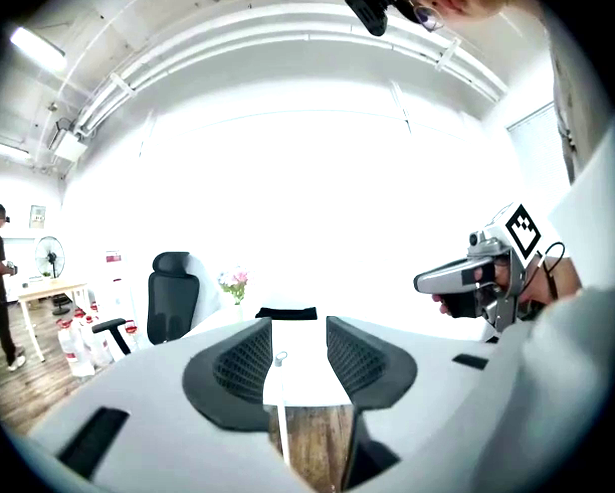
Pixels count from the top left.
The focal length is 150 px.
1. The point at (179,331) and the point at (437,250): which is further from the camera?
point at (437,250)
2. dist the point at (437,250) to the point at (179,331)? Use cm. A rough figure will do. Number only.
188
